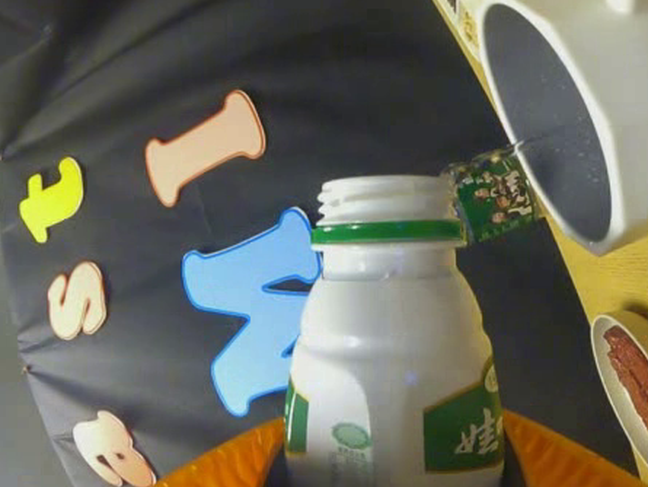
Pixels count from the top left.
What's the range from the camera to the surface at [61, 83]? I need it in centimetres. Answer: Maybe 112.7 cm.
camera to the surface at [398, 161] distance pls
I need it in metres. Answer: Approximately 0.835 m.
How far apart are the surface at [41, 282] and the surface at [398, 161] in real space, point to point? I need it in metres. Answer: Estimated: 1.026 m.
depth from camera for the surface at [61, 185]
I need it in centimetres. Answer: Maybe 115.7 cm.
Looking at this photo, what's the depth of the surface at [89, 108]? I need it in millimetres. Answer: Estimated at 1114 mm.
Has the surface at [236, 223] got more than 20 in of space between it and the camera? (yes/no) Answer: Yes.
